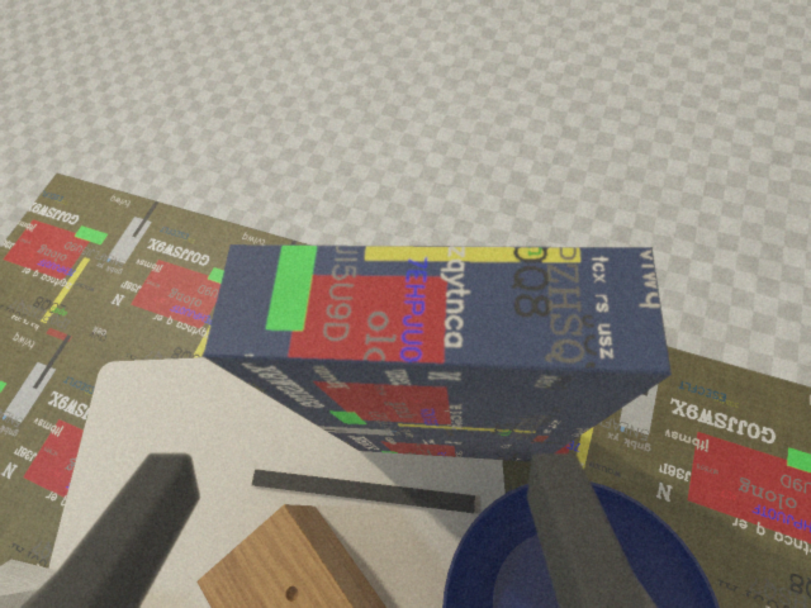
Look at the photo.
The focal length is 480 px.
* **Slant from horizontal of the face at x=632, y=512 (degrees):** 60
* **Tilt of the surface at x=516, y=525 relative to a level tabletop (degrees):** 49
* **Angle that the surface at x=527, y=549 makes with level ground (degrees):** 1
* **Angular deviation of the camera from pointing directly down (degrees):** 24
